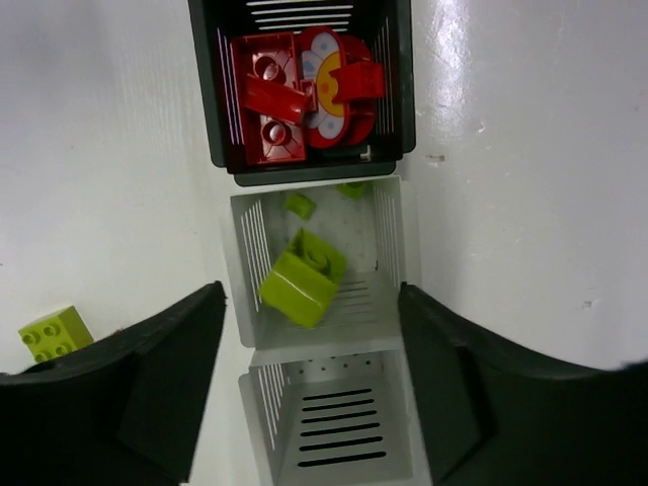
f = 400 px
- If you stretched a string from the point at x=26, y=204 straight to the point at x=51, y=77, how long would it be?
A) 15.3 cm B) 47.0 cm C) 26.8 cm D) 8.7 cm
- D
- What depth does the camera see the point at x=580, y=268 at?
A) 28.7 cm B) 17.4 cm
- A
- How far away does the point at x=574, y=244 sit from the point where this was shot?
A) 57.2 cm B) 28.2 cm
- B
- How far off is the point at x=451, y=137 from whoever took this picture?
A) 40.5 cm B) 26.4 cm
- B
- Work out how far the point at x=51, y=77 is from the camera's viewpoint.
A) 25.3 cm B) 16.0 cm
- A
